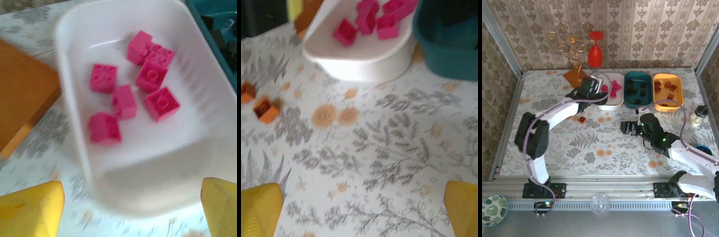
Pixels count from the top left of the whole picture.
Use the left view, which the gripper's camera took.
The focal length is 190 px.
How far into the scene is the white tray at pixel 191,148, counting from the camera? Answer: approximately 22.8 centimetres
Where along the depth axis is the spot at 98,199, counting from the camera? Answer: approximately 14.9 centimetres
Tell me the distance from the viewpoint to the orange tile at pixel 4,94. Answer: approximately 23.7 centimetres
